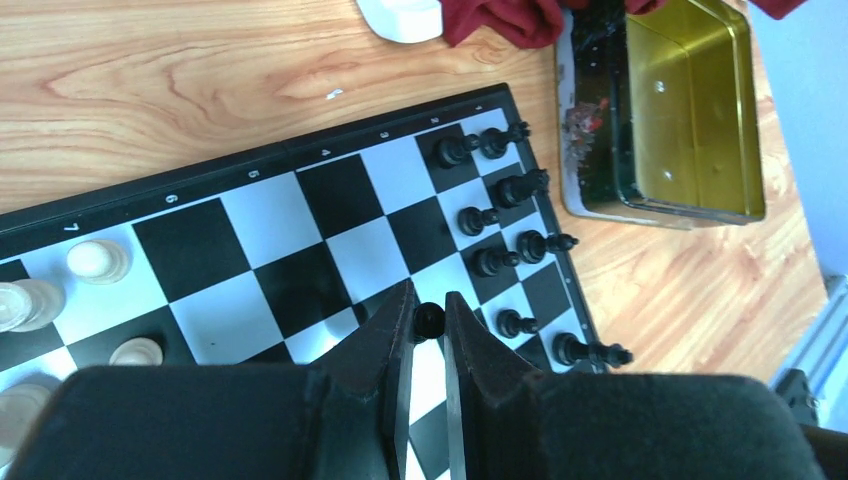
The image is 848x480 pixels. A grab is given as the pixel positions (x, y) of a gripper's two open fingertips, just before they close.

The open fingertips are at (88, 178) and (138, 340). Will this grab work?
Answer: Yes

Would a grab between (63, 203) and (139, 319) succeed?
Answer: Yes

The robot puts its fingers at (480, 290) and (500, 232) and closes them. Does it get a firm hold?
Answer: Yes

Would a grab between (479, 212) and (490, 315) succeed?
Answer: No

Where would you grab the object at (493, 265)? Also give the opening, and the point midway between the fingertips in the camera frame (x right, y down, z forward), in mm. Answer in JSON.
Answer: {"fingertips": [[477, 308], [506, 218]], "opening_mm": 53, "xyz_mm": [32, 9, 229]}

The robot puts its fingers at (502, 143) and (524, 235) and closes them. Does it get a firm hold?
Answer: No

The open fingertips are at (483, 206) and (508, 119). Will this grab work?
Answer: No

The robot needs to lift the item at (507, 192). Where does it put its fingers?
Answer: [[488, 177], [541, 204]]

